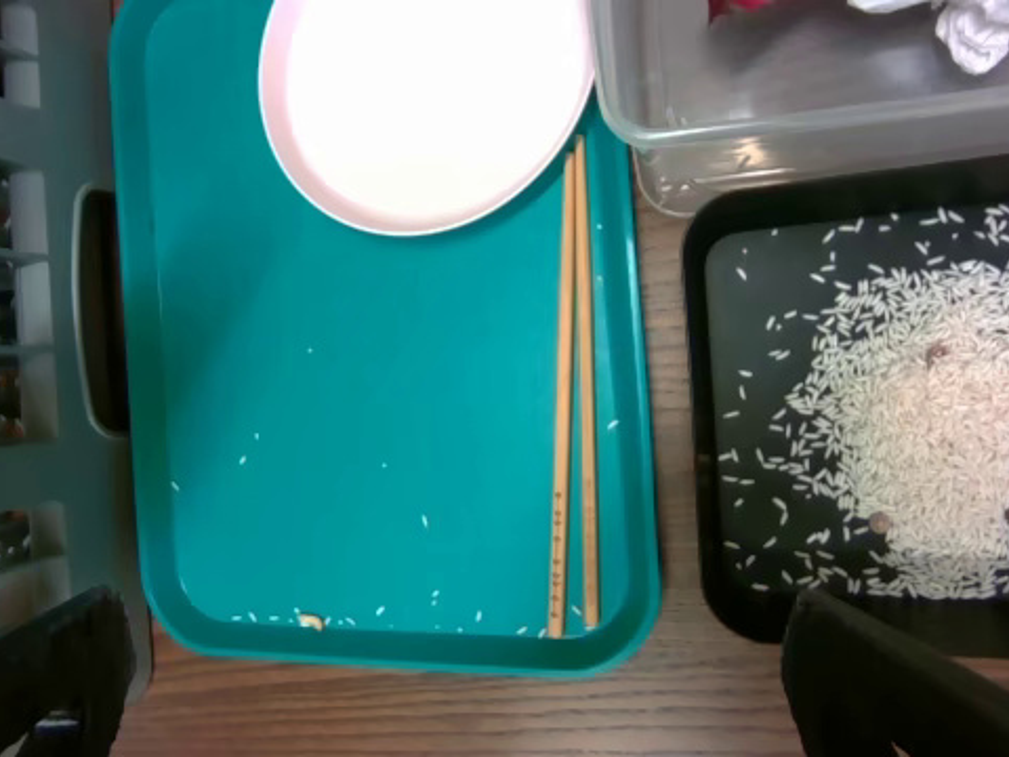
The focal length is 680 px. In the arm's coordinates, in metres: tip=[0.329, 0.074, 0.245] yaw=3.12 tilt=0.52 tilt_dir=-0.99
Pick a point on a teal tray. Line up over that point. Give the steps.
Teal tray: pixel (341, 348)
Spot straight below the gripper: (614, 444)
Offset right in the picture ≈ -0.149 m
Offset up in the picture ≈ 0.047 m
Picture right, in the arm's axes = (cos(yaw), sin(yaw)) = (cos(3.12), sin(3.12)) = (-1.000, 0.022)
Picture up, in the arm's axes = (-sin(yaw), cos(yaw)) = (-0.022, -1.000)
Move = offset right × picture right + offset up × picture up = -0.149 × (-1.000, 0.022) + 0.047 × (-0.022, -1.000) = (0.148, -0.050) m
New position = tip + move = (0.329, 0.074) + (0.148, -0.050) = (0.477, 0.024) m
Length of the move = √(0.148² + (-0.050)²) = 0.156 m
Lined up before the move (within 0.02 m)? 0.156 ≥ 0.02, so no
